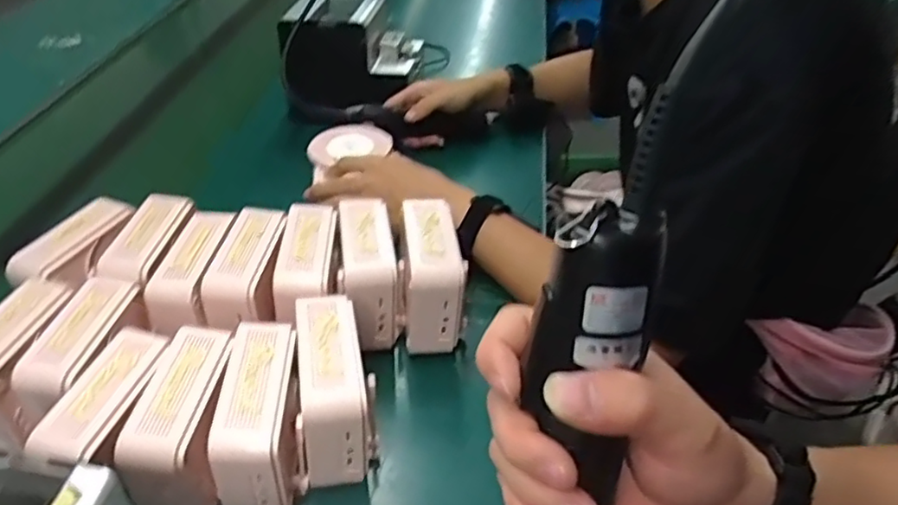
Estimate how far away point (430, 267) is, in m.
0.556
